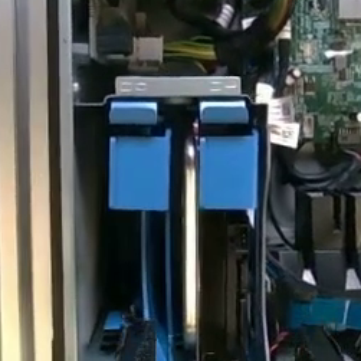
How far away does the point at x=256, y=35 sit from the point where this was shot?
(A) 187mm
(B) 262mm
B
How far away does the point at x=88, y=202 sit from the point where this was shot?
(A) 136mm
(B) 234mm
B
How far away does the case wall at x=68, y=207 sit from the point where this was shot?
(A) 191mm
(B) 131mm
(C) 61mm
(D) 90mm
A
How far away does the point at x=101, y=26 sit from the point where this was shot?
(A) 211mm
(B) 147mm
A
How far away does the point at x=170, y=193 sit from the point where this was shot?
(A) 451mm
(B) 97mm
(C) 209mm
C
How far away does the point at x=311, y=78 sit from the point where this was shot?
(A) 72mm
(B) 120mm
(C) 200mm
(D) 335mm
D
